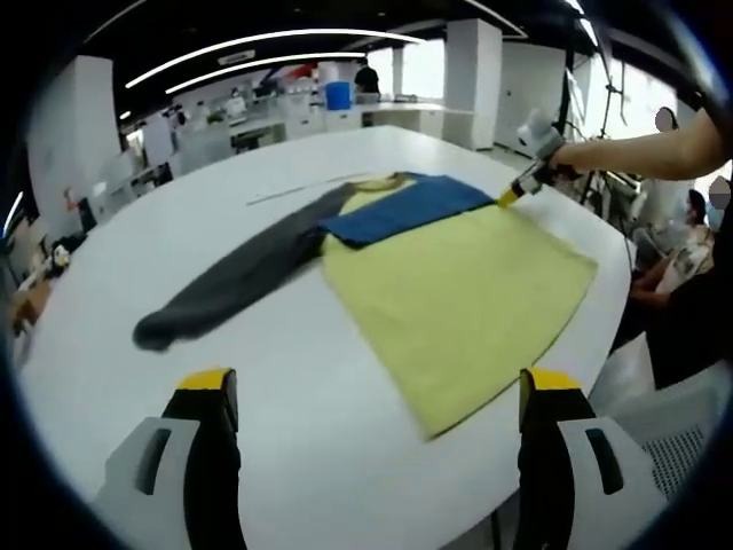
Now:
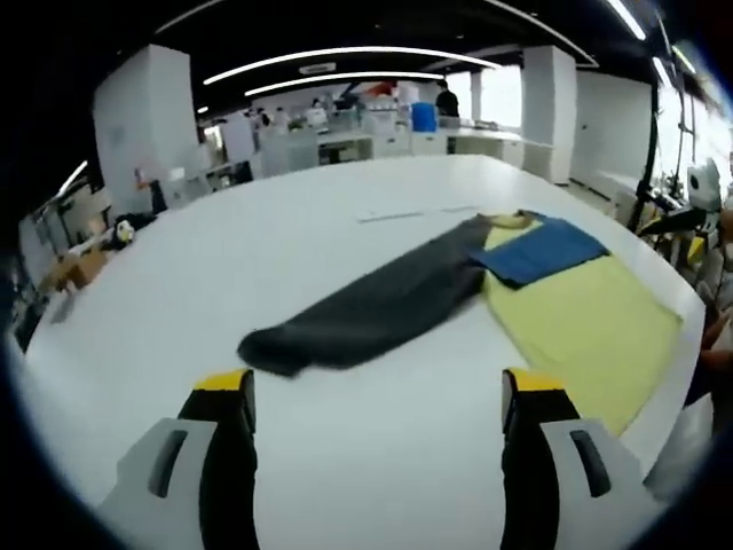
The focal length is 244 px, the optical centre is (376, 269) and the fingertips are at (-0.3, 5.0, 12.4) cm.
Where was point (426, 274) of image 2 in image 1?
[272, 246]
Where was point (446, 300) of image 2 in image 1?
[281, 268]
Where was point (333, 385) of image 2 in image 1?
[191, 353]
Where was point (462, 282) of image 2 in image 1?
[299, 249]
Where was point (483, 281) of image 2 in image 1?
[322, 245]
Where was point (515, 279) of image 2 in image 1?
[357, 238]
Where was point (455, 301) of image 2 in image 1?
[289, 269]
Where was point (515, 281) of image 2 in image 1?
[356, 241]
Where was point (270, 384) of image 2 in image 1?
[151, 360]
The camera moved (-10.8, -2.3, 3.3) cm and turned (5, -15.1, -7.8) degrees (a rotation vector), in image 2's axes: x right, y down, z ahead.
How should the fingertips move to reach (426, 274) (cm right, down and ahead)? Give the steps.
Match in image 1: (272, 246)
Lens distortion: too large to triangulate
Depth ≈ 30.4 cm
Right of the camera ≈ 6.4 cm
Down from the camera ≈ 0.6 cm
From the fingertips = (right, down, depth) - fingertips = (6.4, 0.6, 30.4) - (-0.3, 5.0, 12.4) = (6.7, -4.4, 18.0) cm
Is that point where the fingertips would close? no
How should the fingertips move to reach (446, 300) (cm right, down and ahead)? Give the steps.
Match in image 1: (281, 268)
Lens distortion: small
Corrected for the turn = (281, 268) rotated by (-5, 15.1, 7.8) degrees = (349, 281)
Parallax in x = 349 - 446 = -97 px
Pixels from centre = 349 - 376 = -27 px
Depth = (focal length · move right - pixels from centre · move ahead) / parallax = (244 · (-10.8) - (-27) · 3.3) / (-97) = (-2635.2 - (-89.1)) / (-97) = -2546.1 / (-97) = 26.2 cm
Right of the camera ≈ 7.8 cm
Down from the camera ≈ 3.5 cm
From the fingertips = (right, down, depth) - fingertips = (7.8, 3.5, 26.2) - (-0.3, 5.0, 12.4) = (8.1, -1.5, 13.8) cm
Is that point where the fingertips would close? no
